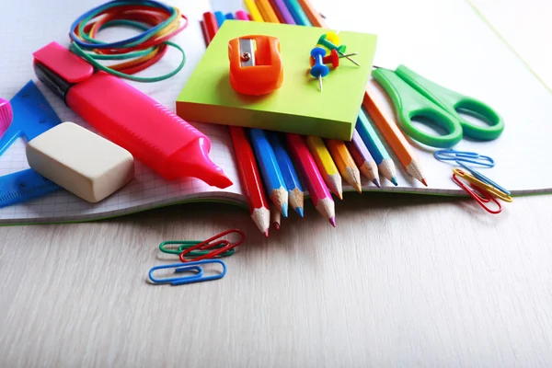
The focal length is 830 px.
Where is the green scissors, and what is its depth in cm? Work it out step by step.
Pixel: (436, 109)
Endpoints: (372, 74), (498, 136)
Apparent size = √((498 − 372)² + (136 − 74)²) = 140 px
Physical size ≈ 6.0 cm
Distance = focal length × physical size / apparent size = 830 × 6.0 / 140 = 35.6 cm
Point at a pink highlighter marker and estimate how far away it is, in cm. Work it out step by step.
Pixel: (129, 118)
Endpoints: (33, 53), (228, 186)
Apparent size = √((228 − 33)² + (186 − 53)²) = 236 px
Physical size ≈ 9.3 cm
Distance = focal length × physical size / apparent size = 830 × 9.3 / 236 = 32.7 cm
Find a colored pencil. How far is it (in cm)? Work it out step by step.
Pixel: (245, 155)
Endpoints: (206, 14), (265, 235)
Apparent size = √((265 − 206)² + (235 − 14)²) = 229 px
Physical size ≈ 8.6 cm
Distance = focal length × physical size / apparent size = 830 × 8.6 / 229 = 31.2 cm
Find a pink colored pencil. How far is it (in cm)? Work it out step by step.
Pixel: (312, 177)
Endpoints: (291, 133), (335, 225)
Apparent size = √((335 − 291)² + (225 − 133)²) = 102 px
Physical size ≈ 3.8 cm
Distance = focal length × physical size / apparent size = 830 × 3.8 / 102 = 30.9 cm
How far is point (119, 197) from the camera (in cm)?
31.1
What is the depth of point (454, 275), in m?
0.302
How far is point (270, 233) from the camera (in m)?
0.312
